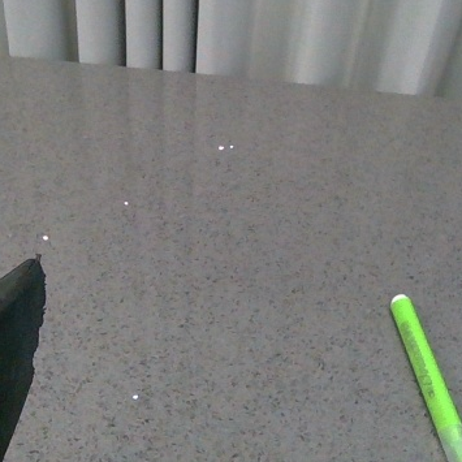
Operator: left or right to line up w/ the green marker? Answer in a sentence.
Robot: In this image, the green marker sits on the gripper's right.
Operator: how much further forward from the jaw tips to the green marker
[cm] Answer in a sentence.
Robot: The forward distance from the fingertips along the gripper's axis to the green marker is 9.2 cm.
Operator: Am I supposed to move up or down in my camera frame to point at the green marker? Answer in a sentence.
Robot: As shown by the wrist cam, the gripper reaches the green marker in aim by moving down.
